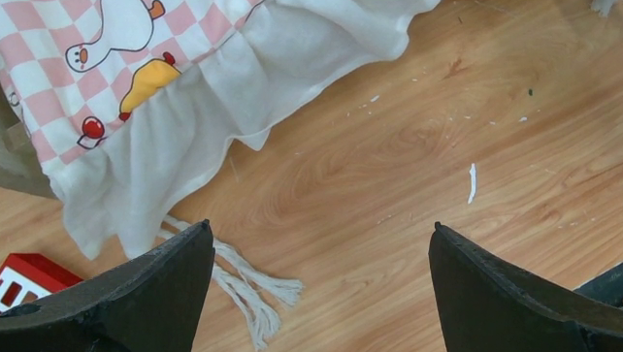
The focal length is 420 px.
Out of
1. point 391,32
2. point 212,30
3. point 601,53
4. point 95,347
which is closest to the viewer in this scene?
point 95,347

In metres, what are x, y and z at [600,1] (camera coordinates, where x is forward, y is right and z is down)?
(0.359, 0.254, -0.154)

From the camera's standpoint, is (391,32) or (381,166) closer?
(391,32)

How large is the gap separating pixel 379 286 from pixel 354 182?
0.278ft

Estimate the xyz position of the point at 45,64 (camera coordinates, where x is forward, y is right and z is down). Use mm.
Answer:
(230, -144, -60)

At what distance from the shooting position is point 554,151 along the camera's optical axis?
1.112 ft

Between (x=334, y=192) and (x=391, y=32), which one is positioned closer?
(x=391, y=32)

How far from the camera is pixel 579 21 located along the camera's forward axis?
1.183 ft

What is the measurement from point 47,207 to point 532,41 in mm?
435

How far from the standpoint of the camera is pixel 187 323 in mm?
121

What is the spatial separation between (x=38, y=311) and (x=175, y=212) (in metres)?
0.277

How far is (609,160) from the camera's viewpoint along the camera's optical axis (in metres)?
0.335

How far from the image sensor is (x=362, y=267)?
32.8 cm

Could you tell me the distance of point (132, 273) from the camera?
0.318 feet

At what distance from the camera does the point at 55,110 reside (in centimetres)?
22.6

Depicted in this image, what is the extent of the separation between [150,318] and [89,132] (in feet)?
0.561

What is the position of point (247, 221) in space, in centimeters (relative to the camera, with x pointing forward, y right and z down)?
(34.0, -5.1, 3.7)

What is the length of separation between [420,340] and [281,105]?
205 millimetres

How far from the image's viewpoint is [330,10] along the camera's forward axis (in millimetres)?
243

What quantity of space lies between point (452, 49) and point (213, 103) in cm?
21.7

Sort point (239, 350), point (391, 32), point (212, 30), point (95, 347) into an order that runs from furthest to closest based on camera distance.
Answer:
point (239, 350), point (391, 32), point (212, 30), point (95, 347)

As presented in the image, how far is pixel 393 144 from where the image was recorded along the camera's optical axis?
347mm

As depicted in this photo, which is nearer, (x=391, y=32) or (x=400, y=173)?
(x=391, y=32)
